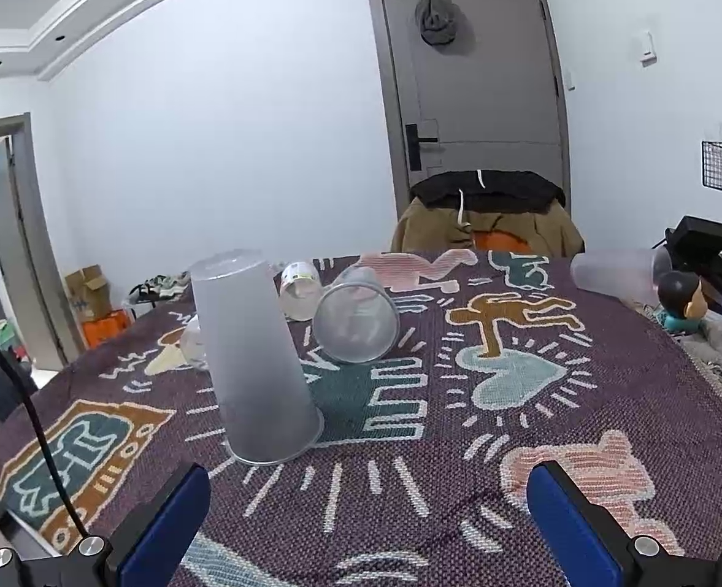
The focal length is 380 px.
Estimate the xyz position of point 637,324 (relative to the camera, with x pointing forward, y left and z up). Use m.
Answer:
(0.372, -0.337, -0.023)

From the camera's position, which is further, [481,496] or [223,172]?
[223,172]

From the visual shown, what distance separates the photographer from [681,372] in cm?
26.7

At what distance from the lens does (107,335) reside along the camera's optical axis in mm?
2246

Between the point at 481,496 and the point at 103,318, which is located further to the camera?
the point at 103,318

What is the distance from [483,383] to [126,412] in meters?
0.376

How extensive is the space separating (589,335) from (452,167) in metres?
1.514

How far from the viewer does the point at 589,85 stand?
47.01 inches

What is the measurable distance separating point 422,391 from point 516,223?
2.994ft

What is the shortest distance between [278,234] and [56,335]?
6.839 feet

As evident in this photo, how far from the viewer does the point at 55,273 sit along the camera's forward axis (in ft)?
7.004

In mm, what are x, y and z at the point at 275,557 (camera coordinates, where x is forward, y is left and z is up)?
(178, 52, -151)

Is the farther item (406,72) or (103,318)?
(103,318)

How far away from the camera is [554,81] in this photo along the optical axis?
4.858 ft

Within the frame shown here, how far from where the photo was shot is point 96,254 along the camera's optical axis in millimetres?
2214

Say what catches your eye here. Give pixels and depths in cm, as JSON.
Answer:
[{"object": "frosted container", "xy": [613, 268], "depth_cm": 45.0}, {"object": "figurine", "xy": [681, 296], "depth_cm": 31.9}, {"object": "patterned cloth", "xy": [484, 425], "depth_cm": 26.5}, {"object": "tall frosted plastic cup", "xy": [254, 364], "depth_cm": 24.7}]

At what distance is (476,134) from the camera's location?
5.436 ft

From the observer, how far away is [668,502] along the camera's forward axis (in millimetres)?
155
